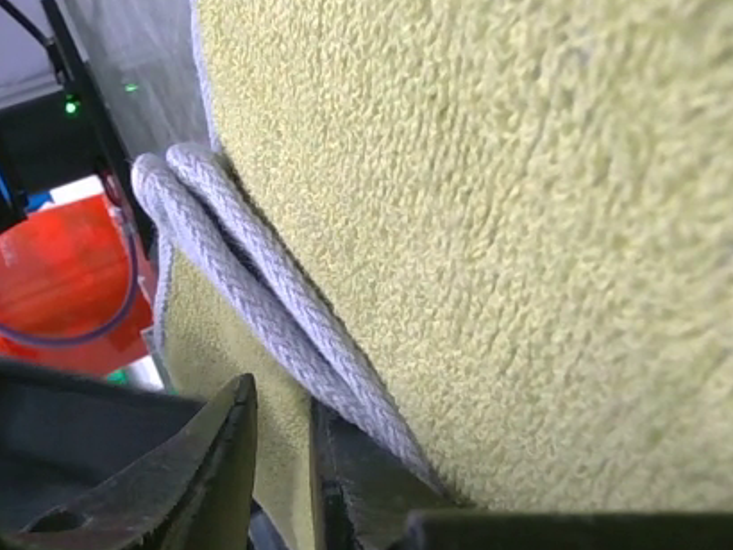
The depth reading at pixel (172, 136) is 0.24 meters.
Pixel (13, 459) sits 0.16 meters from the camera.
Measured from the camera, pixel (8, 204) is 0.46 meters away.
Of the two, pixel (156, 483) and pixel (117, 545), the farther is pixel (156, 483).
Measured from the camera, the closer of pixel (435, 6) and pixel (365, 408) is pixel (435, 6).
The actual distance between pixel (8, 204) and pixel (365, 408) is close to 0.43 meters.
